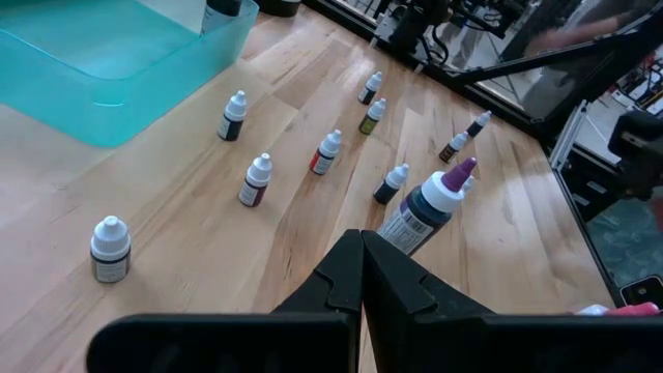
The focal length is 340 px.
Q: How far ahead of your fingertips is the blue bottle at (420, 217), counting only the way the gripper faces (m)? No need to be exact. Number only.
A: 0.12
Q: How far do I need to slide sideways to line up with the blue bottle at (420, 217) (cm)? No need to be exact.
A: 5 to the right
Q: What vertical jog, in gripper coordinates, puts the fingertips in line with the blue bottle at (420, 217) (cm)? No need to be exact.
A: 4 down
